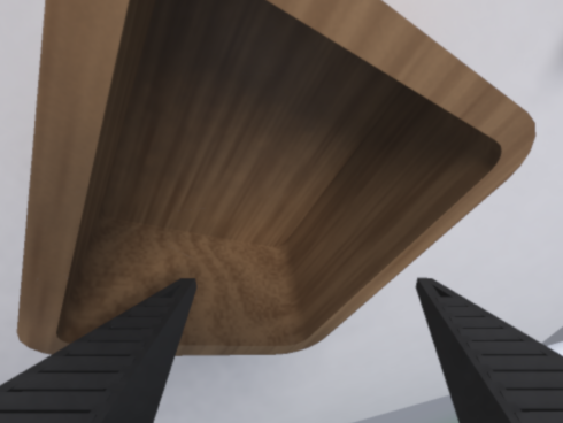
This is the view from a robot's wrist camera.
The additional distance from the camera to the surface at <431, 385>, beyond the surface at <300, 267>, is 345 millimeters.
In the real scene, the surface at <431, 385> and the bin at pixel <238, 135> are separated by 539 millimeters, point to point.
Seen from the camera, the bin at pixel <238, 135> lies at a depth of 109 millimeters.
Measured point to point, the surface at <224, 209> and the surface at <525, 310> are 356 millimeters apart.
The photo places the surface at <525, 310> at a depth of 320 millimeters.
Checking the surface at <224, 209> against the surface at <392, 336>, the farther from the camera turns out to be the surface at <392, 336>.
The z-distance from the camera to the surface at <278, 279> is 146 millimeters.
